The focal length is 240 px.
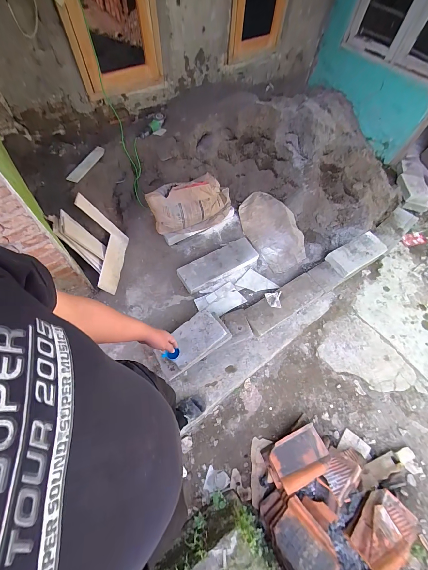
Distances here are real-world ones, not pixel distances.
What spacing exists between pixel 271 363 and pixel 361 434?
61.3 centimetres

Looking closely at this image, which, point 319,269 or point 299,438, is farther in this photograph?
point 319,269

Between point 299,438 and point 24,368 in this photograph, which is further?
point 299,438

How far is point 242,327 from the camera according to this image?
5.081 feet

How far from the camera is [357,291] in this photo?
1.791 meters

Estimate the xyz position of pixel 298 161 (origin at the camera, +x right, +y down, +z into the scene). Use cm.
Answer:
(74.7, -109.0, 212.6)

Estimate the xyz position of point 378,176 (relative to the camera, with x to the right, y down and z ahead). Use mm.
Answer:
(1368, -901, 2003)

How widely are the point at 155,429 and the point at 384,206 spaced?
95.36 inches

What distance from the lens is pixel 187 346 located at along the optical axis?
4.379 ft

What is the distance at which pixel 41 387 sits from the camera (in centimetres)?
20.6

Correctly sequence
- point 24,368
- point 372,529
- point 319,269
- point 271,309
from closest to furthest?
point 24,368, point 372,529, point 271,309, point 319,269

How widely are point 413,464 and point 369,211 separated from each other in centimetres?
169.0

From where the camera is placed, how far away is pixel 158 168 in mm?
1905

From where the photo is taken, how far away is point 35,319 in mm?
234

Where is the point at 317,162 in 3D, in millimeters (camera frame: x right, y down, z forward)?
(888, -1053, 2072)

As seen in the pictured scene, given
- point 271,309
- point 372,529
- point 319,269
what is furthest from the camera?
point 319,269

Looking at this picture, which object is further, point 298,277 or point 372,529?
point 298,277

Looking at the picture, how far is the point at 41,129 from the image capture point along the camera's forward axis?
151.2 centimetres

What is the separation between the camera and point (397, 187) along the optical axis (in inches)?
82.90

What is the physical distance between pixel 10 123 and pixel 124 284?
111.7cm

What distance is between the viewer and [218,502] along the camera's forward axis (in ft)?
3.777

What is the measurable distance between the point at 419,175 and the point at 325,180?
34.58 inches
